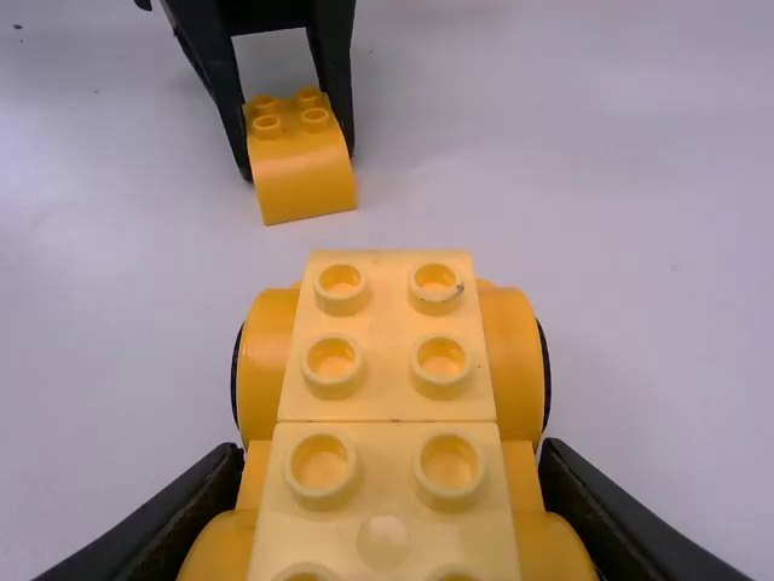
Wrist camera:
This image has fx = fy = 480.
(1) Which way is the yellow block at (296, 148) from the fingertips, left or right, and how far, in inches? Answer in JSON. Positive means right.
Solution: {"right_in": -1.2}
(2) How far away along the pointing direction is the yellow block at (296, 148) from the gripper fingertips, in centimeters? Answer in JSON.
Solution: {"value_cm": 9.0}
